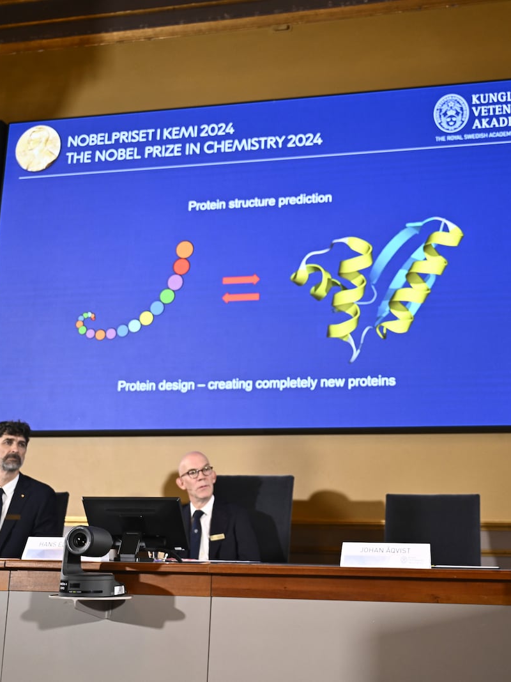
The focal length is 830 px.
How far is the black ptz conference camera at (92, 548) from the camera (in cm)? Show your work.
Edges: (91, 526), (91, 598)
Actual span ≈ 20.3 cm
Span in pixels = 598 - 526 = 72 px
Distance = focal length * actual span / span in pixels = 830 * 20.3 / 72 = 234.0 cm
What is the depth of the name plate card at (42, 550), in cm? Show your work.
Edges: (24, 548), (63, 549)
Actual span ≈ 12.8 cm
Span in pixels = sqrt((63 - 24)^2 + (549 - 548)^2) = 39 px
Distance = focal length * actual span / span in pixels = 830 * 12.8 / 39 = 272.4 cm
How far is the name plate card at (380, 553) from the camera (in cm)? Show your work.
Edges: (340, 554), (431, 556)
Actual span ≈ 25.9 cm
Span in pixels = sqrt((431 - 340)^2 + (556 - 554)^2) = 91 px
Distance = focal length * actual span / span in pixels = 830 * 25.9 / 91 = 236.2 cm
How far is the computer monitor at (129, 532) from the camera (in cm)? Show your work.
Edges: (88, 525), (184, 526)
Actual span ≈ 32.4 cm
Span in pixels = sqrt((184 - 88)^2 + (526 - 525)^2) = 96 px
Distance = focal length * actual span / span in pixels = 830 * 32.4 / 96 = 280.1 cm
